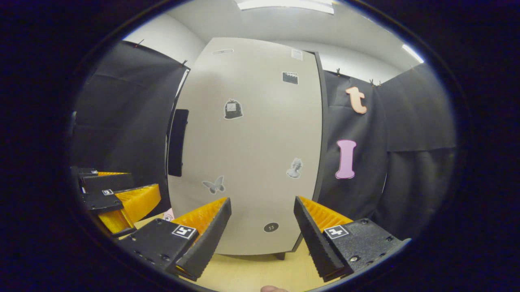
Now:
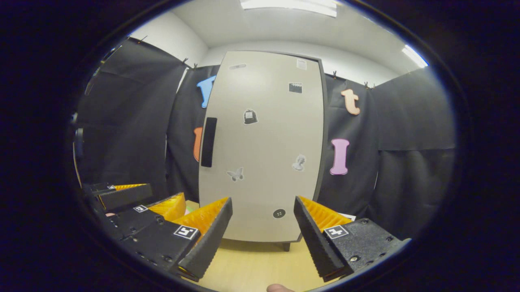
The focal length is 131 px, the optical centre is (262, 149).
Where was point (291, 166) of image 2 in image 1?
[285, 172]
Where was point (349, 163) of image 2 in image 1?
[356, 166]
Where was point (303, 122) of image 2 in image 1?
[299, 116]
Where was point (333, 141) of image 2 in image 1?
[338, 142]
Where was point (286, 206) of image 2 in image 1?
[278, 217]
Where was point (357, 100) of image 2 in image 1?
[363, 99]
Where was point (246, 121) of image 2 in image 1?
[227, 114]
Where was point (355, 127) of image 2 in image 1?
[362, 127]
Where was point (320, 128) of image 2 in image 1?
[319, 123]
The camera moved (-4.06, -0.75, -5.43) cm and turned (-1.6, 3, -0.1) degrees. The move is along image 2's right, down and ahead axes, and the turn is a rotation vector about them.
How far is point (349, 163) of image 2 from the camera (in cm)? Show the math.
Match in image 1: (356, 166)
Lens distortion: too large to triangulate
Depth by eye: about 71.6 cm
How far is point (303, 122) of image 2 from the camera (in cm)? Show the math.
Match in image 1: (299, 116)
Lens distortion: too large to triangulate
Depth by eye: about 31.5 cm
